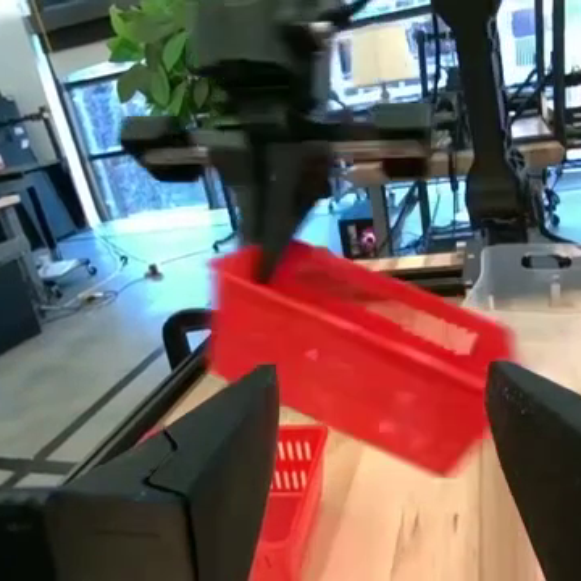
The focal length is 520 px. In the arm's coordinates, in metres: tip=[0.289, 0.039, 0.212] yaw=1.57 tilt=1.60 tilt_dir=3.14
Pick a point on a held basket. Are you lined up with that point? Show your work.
Held basket: pixel (352, 363)
Where the gripper would land if lowered straight down: below the picture
Offset right in the picture: about -0.009 m
Offset up in the picture: about 0.110 m
Picture right, in the arm's axes = (cos(yaw), sin(yaw)) = (cos(1.57), sin(1.57)) = (0.001, 1.000)
Picture up, in the arm's axes = (-sin(yaw), cos(yaw)) = (-1.000, 0.001)
Move = offset right * picture right + offset up * picture up = -0.009 * (0.001, 1.000) + 0.110 * (-1.000, 0.001) = (-0.110, -0.009) m
Target = tip + move = (0.289, 0.039) + (-0.110, -0.009) = (0.179, 0.030) m
Distance to move = sqrt((-0.110)^2 + (-0.009)^2) = 0.110 m
Lined up (within 0.02 m)? 0.110 >= 0.02, so no
